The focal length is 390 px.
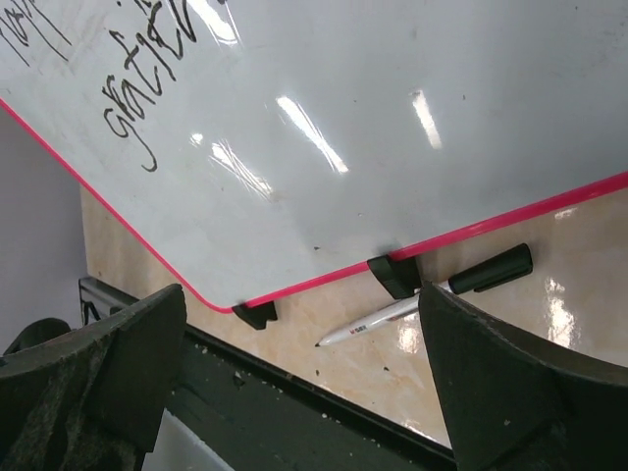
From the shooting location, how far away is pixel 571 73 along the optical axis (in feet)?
0.41

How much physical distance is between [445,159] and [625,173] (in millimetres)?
62

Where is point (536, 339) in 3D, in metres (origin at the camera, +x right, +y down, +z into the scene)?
(0.056, 0.025, 0.096)

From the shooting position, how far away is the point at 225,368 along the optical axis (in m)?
0.40

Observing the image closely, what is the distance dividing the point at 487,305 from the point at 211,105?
179mm

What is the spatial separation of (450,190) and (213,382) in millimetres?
345

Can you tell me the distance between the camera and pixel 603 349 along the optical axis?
169mm

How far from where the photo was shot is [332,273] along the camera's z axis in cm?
24.2

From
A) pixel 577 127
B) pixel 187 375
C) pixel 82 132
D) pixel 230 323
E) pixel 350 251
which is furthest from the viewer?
pixel 187 375

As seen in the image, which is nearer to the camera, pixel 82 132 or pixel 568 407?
pixel 568 407

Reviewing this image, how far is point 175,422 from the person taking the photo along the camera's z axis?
0.49m

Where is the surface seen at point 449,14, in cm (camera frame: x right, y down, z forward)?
(4.6, -7.5, 12.8)

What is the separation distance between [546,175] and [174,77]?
0.590 ft

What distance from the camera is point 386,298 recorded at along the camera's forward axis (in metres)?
0.25

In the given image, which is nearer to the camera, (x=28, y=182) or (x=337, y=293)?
(x=337, y=293)

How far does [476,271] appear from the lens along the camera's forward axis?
7.79 inches

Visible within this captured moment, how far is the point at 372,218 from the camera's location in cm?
20.0

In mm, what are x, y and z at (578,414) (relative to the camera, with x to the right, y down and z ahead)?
(46, 31, 66)

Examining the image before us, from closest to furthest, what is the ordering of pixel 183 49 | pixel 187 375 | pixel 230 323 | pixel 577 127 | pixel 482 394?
pixel 482 394, pixel 577 127, pixel 183 49, pixel 230 323, pixel 187 375

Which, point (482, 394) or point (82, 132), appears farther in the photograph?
point (82, 132)

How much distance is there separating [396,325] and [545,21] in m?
0.18

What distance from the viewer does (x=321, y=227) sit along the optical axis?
0.22m

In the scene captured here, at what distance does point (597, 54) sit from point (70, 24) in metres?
0.24
